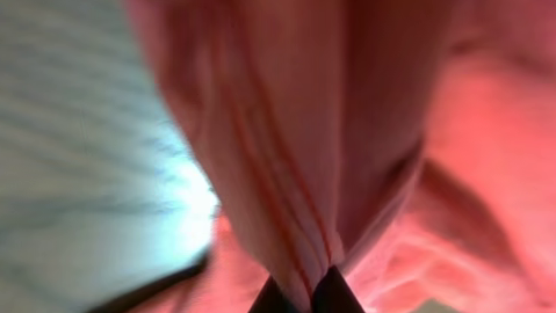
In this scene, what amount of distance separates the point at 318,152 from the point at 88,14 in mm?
75

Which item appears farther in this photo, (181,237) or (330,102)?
(181,237)

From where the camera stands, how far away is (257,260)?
139 mm

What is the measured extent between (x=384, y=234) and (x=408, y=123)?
4.1cm

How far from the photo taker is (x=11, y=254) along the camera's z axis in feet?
0.458

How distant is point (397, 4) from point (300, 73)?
33 mm

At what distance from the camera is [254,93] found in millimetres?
111

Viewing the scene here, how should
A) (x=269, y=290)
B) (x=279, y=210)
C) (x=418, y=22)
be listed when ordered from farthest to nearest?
1. (x=279, y=210)
2. (x=418, y=22)
3. (x=269, y=290)

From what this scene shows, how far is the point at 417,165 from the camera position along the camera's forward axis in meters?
0.121

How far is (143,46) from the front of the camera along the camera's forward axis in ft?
0.348

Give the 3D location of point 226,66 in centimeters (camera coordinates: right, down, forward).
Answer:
(-1.4, -2.6, 10.8)

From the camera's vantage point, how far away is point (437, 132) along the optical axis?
117 millimetres

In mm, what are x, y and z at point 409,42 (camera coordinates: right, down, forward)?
(38, -33, 104)

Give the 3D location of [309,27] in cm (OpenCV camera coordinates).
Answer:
(0.9, -3.6, 10.3)

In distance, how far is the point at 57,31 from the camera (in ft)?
0.346

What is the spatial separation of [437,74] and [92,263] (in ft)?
0.442

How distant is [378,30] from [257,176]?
0.189ft

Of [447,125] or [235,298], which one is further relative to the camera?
[235,298]

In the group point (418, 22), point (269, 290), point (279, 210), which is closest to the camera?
point (269, 290)

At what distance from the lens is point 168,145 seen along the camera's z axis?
120 mm

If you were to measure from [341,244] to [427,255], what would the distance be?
3.5cm

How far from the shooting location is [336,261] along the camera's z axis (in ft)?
0.433

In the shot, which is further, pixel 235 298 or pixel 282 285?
pixel 235 298
